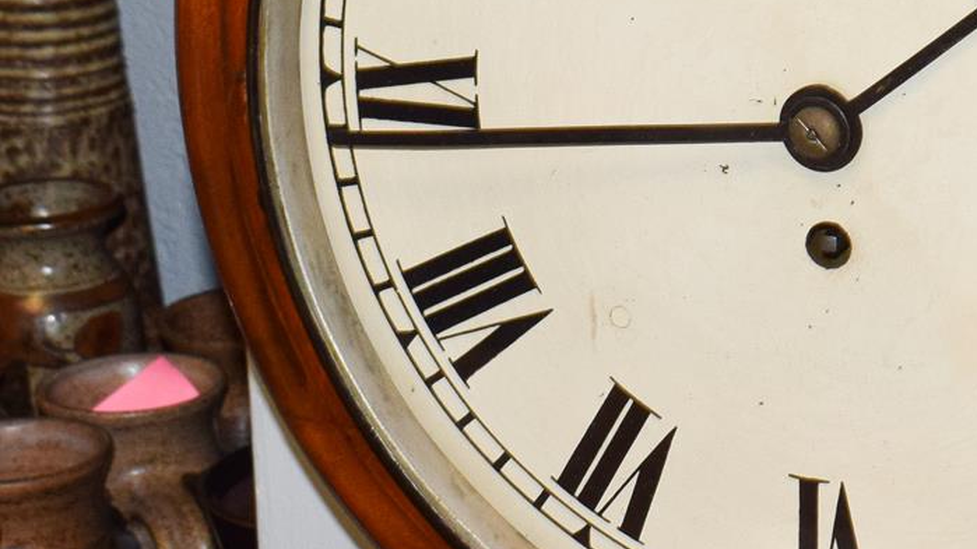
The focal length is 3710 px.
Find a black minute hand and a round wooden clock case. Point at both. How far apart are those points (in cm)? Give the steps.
Black minute hand: pixel (566, 136), depth ~ 98.1 cm
Round wooden clock case: pixel (893, 76), depth ~ 94.6 cm
Offset in the image plane ~ 8.8 cm
Depth offset = 98.1 - 94.6 = 3.5 cm
Straight-line distance = sqrt(offset in the image plane**2 + depth offset**2) = sqrt(8.8**2 + 3.5**2) = 9.5 cm
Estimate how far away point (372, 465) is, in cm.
101.8
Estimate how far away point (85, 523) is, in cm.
120.3
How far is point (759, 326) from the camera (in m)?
0.975
